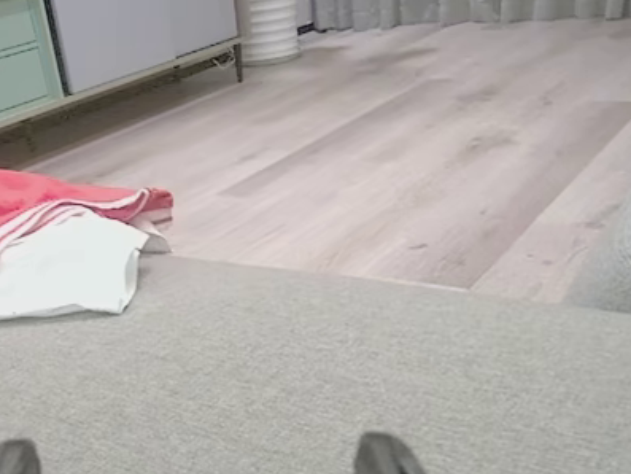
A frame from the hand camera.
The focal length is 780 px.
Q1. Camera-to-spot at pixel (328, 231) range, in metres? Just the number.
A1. 1.62

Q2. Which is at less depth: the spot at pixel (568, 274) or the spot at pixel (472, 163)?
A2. spot at pixel (568, 274)

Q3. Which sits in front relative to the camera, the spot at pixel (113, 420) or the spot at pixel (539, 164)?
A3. spot at pixel (113, 420)

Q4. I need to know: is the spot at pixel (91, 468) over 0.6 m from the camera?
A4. no

